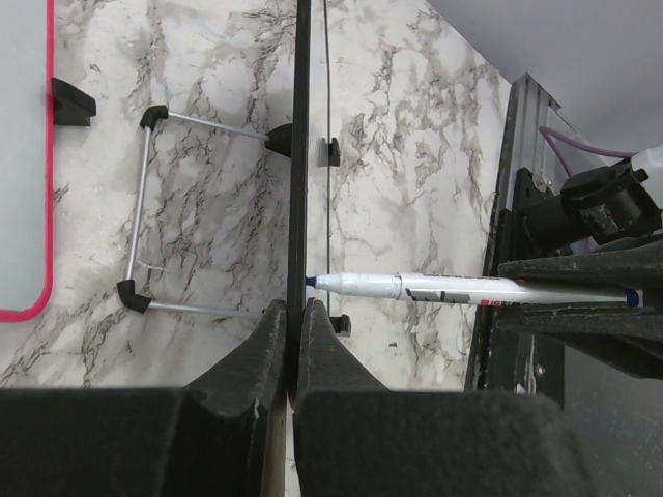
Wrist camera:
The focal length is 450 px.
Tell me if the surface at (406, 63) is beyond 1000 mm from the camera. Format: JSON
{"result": false}
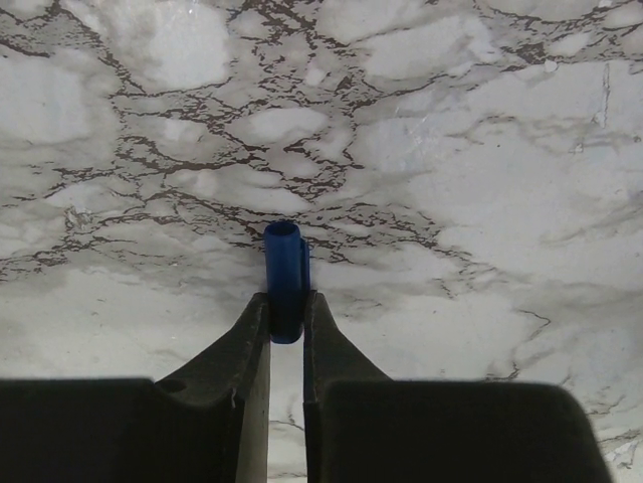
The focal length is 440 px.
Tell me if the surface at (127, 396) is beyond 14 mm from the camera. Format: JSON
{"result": true}
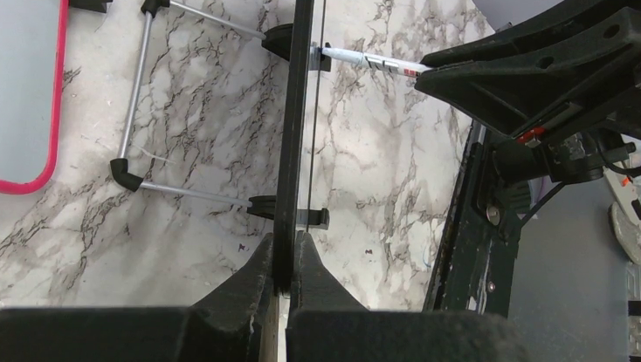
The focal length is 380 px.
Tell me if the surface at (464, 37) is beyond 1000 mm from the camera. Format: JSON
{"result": false}
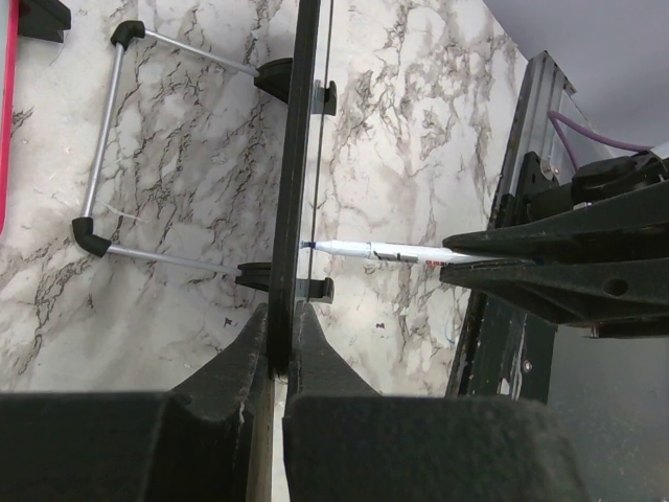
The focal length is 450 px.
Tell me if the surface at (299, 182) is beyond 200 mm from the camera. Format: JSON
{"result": false}
